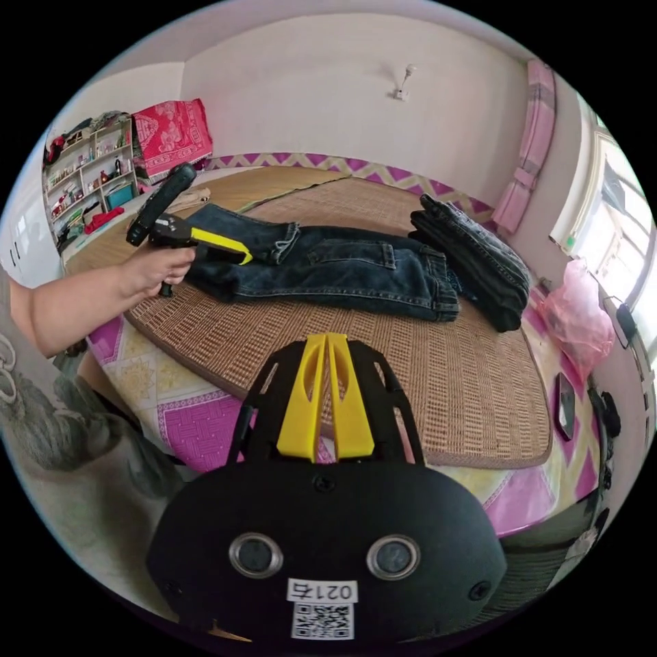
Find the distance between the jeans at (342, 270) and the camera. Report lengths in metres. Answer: It's 0.432 m away.
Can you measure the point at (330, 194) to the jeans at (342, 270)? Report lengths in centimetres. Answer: They're about 109.9 cm apart.
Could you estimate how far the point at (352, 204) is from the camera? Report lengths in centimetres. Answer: I'd say 104.6 cm.
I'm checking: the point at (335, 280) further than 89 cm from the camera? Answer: nope
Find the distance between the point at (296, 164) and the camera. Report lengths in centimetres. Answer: Looks like 209.9 cm.
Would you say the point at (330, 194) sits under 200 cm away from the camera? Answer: yep
